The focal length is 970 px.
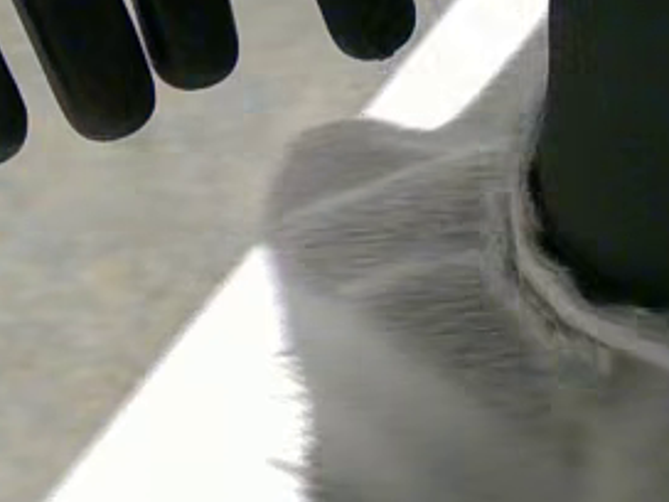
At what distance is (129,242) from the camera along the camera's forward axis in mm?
616

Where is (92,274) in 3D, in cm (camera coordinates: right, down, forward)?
(-15.5, 1.5, 61.2)

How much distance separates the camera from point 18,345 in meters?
0.606

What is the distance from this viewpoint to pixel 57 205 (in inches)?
23.68

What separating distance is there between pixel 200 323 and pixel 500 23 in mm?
258

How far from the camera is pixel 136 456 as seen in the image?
0.525 metres

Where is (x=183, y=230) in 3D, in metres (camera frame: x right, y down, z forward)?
(-0.098, -0.014, 0.624)

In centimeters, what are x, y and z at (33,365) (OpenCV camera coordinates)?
(-19.2, 7.3, 61.0)

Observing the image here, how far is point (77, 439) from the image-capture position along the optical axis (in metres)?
0.621

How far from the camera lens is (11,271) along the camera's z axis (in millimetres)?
599

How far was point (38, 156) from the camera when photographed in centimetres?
59.5

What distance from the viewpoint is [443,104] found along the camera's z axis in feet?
1.630

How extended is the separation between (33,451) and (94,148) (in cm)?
19.8

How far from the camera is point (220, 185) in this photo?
626mm
